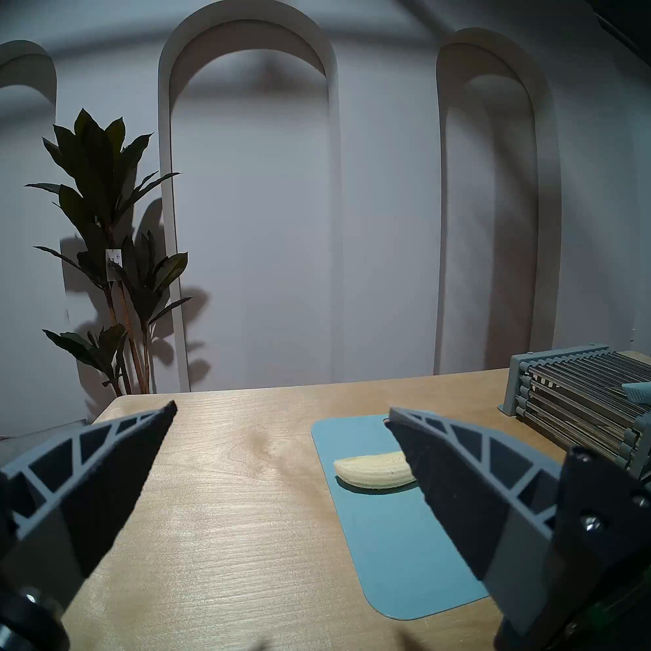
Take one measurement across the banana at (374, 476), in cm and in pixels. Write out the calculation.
Physical size ≈ 3.4 cm
Edges: (372, 454), (376, 489)
Size in the image = √((376 - 372)² + (489 - 454)²) = 35 px
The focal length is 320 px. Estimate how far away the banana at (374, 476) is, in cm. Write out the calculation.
Distance from the camera = focal length × physical size / size in the image = 320 × 3.4 / 35 = 31.1 cm
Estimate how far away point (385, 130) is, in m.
1.380
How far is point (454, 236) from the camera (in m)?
1.699
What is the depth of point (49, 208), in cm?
146.2
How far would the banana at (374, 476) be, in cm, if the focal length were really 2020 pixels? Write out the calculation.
Distance from the camera = focal length × physical size / size in the image = 2020 × 3.4 / 35 = 196.2 cm
